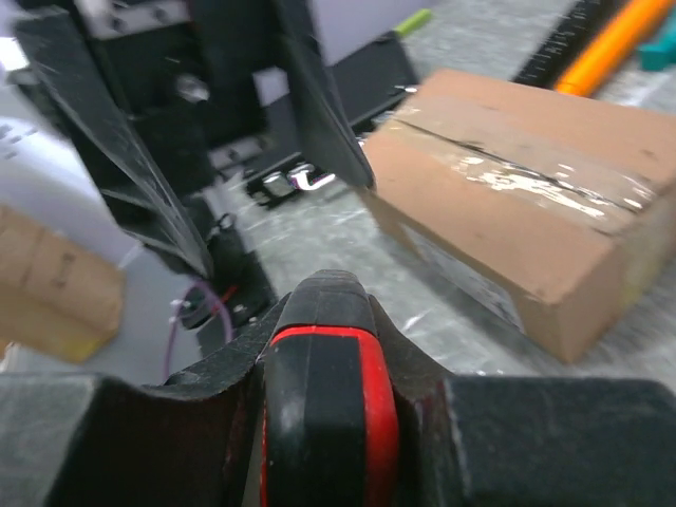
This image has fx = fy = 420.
Guess how far the spot at pixel <543, 263> is from the lens.
267 millimetres

How much farther off is the spot at pixel <522, 262> than the spot at pixel <33, 87>?
105 millimetres

what depth is the spot at pixel <137, 259> at
789 millimetres

Of the spot at pixel <201, 179> and the spot at pixel <297, 198>, which lies nearer to the camera?
The spot at pixel <201, 179>

Estimate depth: the spot at pixel <412, 43>.
721 millimetres

How far are the spot at pixel <137, 259> and the spot at pixel <201, 179> from each other?
640 millimetres

